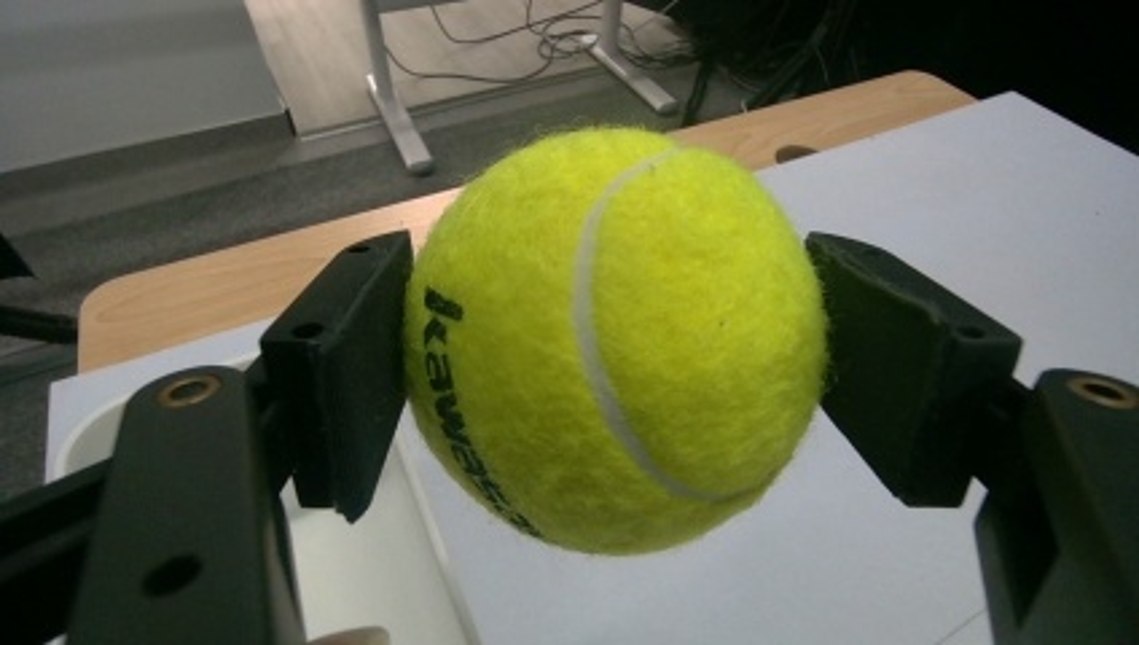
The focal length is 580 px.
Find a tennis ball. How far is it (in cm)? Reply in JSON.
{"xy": [613, 345], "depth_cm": 7.5}
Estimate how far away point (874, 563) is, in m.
0.26
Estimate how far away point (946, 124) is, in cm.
51.5
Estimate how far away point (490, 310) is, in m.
0.08
